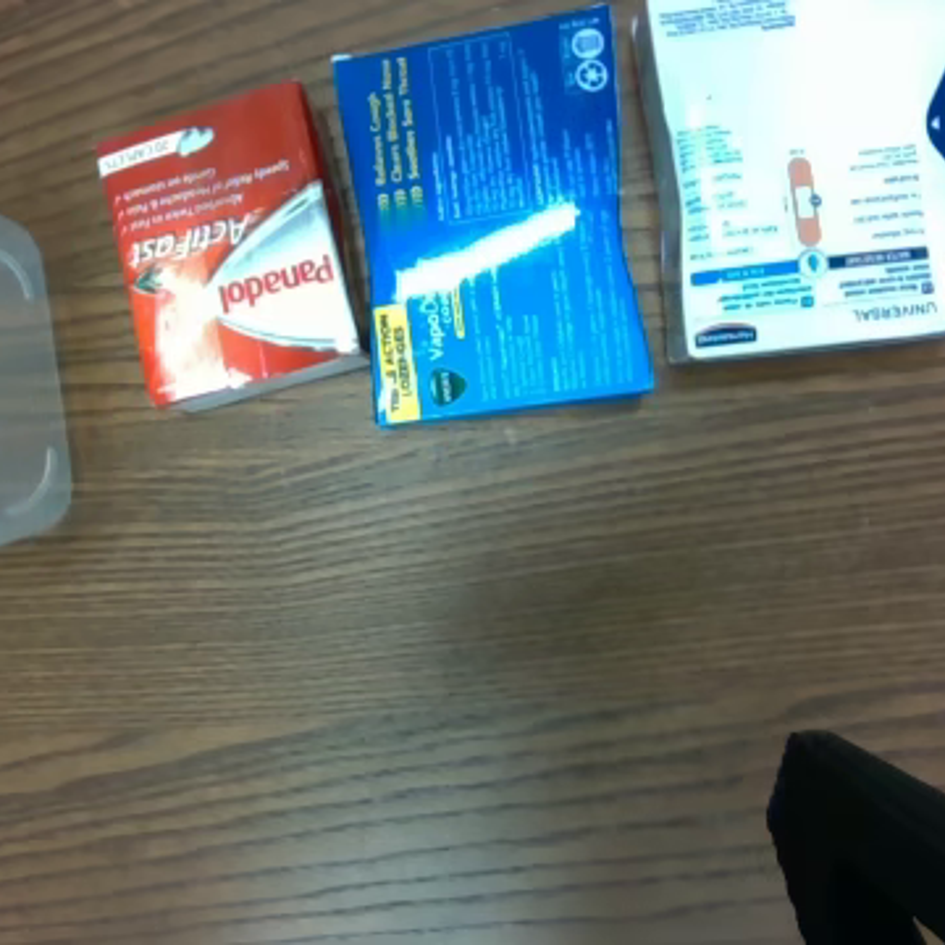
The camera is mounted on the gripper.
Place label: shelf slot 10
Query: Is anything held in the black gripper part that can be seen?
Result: No, nothing visible
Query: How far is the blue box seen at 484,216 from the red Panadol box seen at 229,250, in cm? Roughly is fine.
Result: 8 cm
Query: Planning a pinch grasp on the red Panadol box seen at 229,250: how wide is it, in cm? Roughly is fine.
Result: 7 cm
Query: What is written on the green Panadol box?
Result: The Panadol box is red, not green, and it says Panadol ActiFast.
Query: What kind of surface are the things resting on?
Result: A brown wood-grain surface
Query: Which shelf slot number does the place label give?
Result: Slot 10
